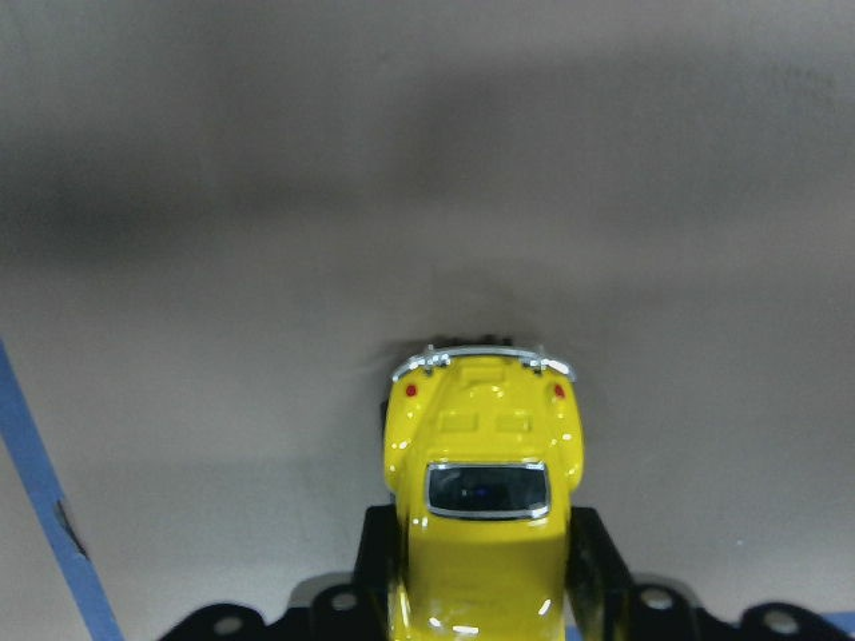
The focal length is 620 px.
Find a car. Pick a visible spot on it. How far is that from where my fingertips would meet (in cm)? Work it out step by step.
Where the fingertips would meet: at (478, 544), depth ≈ 16.0 cm
Car: at (482, 437), depth ≈ 13.8 cm
Ahead = object depth - fingertip depth = 13.8 - 16.0 = -2.2 cm
Right of the fingertips ≈ -0.1 cm
Down from the fingertips ≈ -3.2 cm
Total distance = sqrt(ahead^2 + right^2 + down^2) = sqrt((-2.2)^2 + (-0.1)^2 + (-3.2)^2) = 3.9 cm
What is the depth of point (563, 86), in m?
0.126
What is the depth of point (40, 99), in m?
0.126
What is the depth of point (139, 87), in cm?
12.5
